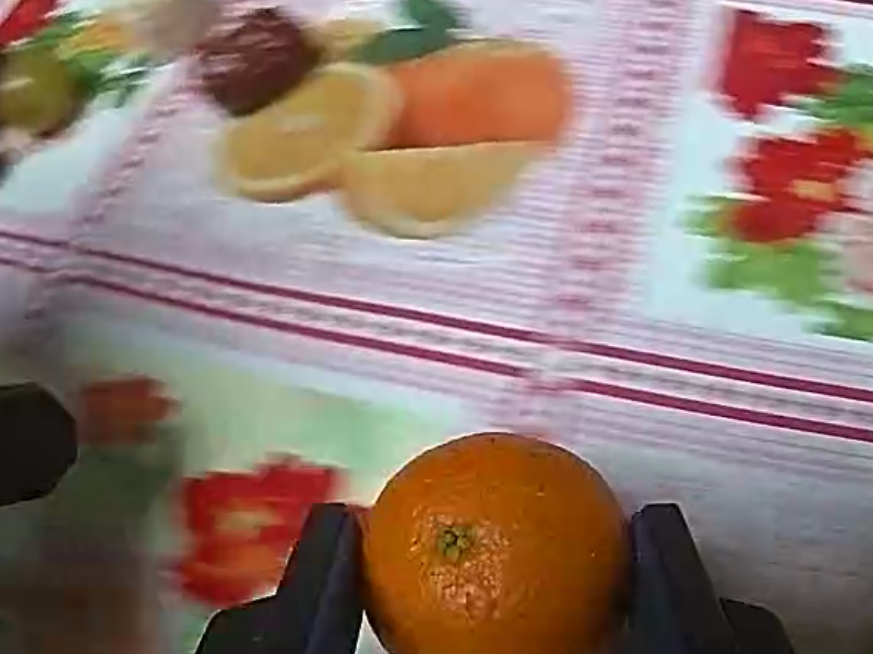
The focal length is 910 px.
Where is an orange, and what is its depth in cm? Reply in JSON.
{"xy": [493, 552], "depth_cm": 10.3}
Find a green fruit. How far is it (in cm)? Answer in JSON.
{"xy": [33, 92], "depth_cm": 22.5}
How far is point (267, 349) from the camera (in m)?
0.181
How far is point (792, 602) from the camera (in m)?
0.135
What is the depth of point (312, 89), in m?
0.224
